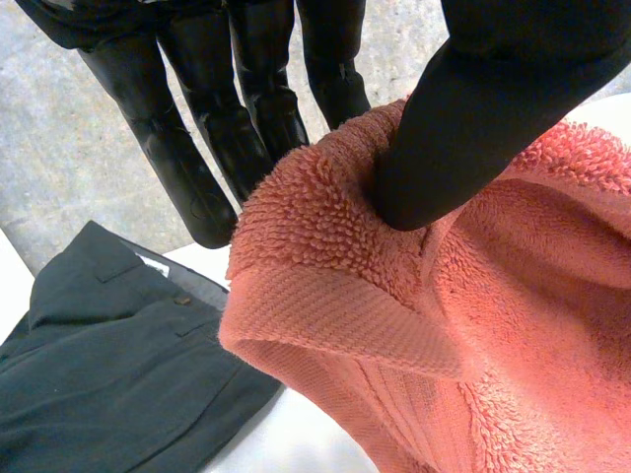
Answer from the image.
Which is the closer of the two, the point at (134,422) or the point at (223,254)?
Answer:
point at (134,422)
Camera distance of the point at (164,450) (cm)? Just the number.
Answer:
25.3
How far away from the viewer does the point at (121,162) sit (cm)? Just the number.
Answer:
63.4
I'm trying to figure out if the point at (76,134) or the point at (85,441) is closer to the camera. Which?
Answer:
point at (85,441)
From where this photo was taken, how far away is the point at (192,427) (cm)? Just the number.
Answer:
27.3
